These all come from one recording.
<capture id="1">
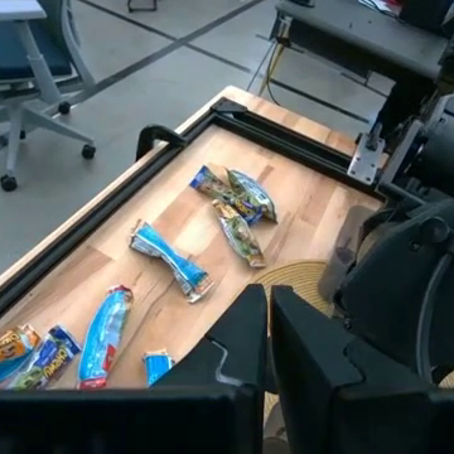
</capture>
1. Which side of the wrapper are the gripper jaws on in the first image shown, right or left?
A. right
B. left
A. right
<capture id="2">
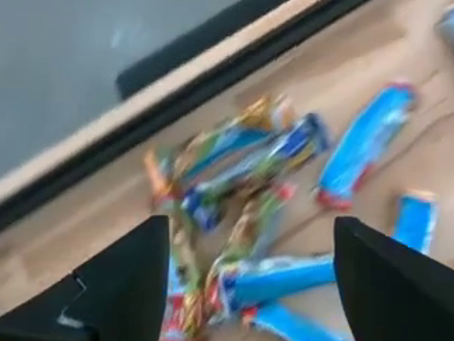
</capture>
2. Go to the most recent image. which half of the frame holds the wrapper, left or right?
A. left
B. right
B. right
